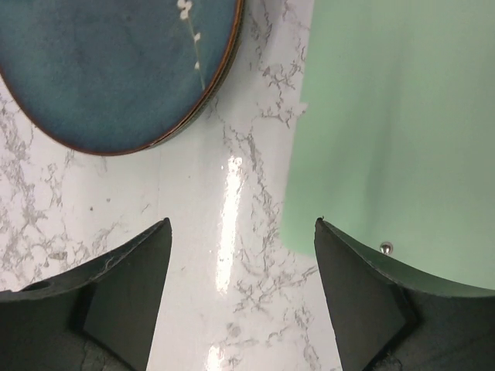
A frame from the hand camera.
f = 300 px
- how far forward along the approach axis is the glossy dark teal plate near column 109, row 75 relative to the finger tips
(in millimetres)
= 139
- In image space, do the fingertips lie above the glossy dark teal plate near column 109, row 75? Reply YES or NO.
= NO.
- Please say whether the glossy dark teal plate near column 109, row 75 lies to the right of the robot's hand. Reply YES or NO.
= NO.
